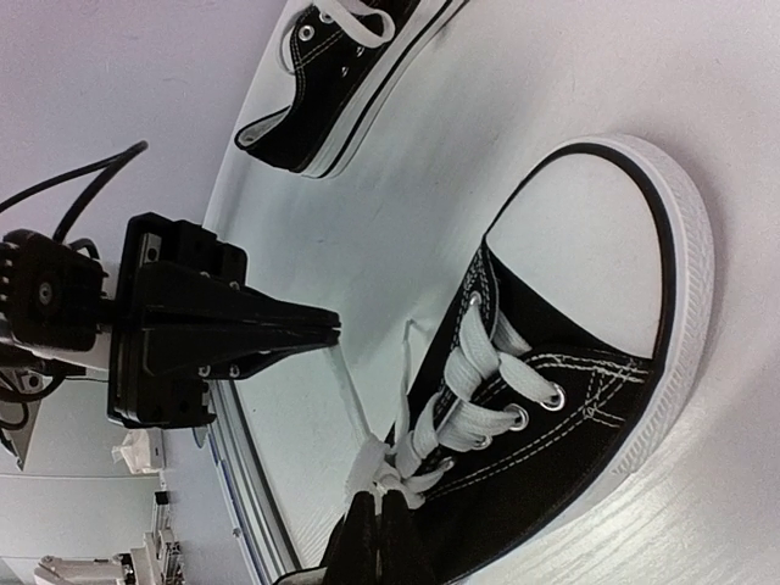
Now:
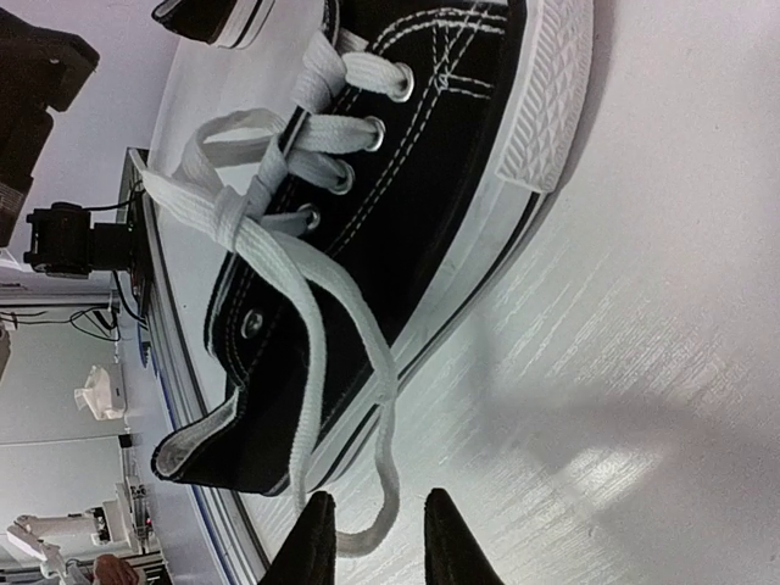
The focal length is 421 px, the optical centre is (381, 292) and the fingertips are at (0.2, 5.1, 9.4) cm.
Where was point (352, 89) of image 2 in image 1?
[503, 381]
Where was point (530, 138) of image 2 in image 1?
[639, 452]
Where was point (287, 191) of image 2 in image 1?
[435, 455]
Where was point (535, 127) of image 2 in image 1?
[644, 445]
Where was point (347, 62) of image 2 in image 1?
[504, 361]
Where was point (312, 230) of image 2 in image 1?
[451, 470]
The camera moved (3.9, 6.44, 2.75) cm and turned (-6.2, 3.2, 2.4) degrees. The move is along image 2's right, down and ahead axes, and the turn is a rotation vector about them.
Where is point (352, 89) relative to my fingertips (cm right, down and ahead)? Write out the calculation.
Same point in image 1: (503, 381)
Lens distortion: too large to triangulate
Depth ≈ 10.0 cm
Right of the camera ≈ -0.7 cm
Down from the camera ≈ -5.3 cm
Offset = (right, down, depth) - fingertips = (-0.7, -5.3, 10.0) - (0.2, 5.1, 9.4) = (-0.9, -10.4, 0.6) cm
Between the fingers? no
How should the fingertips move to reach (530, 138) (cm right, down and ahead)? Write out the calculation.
Same point in image 1: (639, 452)
Lens distortion: too large to triangulate
Depth ≈ 8.2 cm
Right of the camera ≈ 3.2 cm
Down from the camera ≈ -3.3 cm
Offset = (right, down, depth) - fingertips = (3.2, -3.3, 8.2) - (0.2, 5.1, 9.4) = (3.0, -8.4, -1.2) cm
Between the fingers? no
